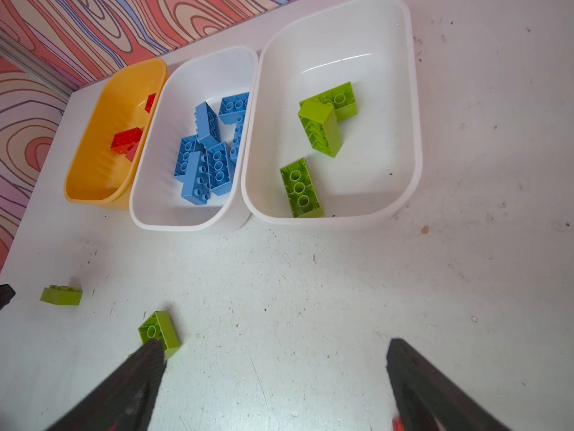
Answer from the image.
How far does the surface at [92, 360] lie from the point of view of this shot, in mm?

329 millimeters

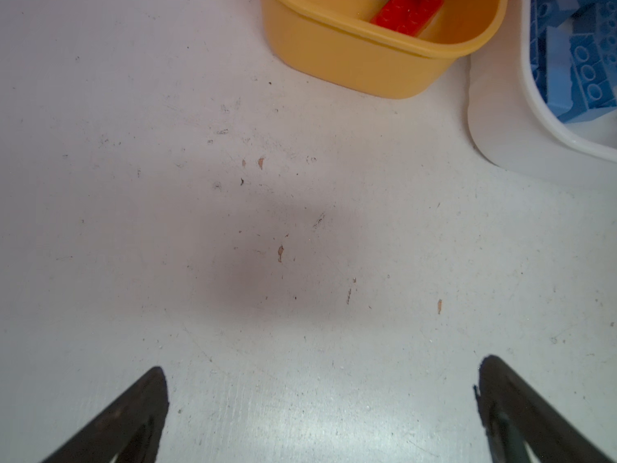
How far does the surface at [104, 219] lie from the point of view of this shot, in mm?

179 millimeters

